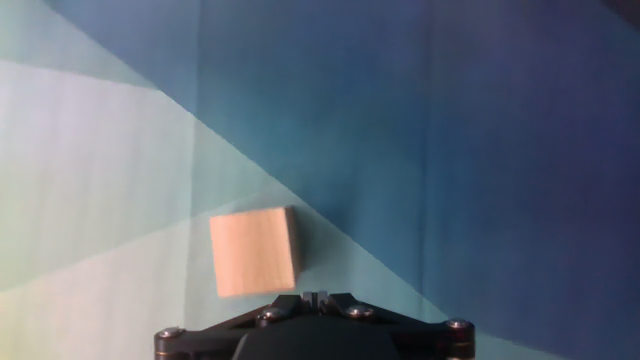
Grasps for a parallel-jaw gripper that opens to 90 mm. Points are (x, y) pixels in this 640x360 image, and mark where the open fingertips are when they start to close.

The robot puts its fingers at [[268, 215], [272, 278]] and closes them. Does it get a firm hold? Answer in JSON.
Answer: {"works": false, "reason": "too_narrow"}

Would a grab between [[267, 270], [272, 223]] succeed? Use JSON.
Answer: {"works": false, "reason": "too_narrow"}

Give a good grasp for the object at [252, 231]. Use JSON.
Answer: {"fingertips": [[210, 254], [308, 241]]}

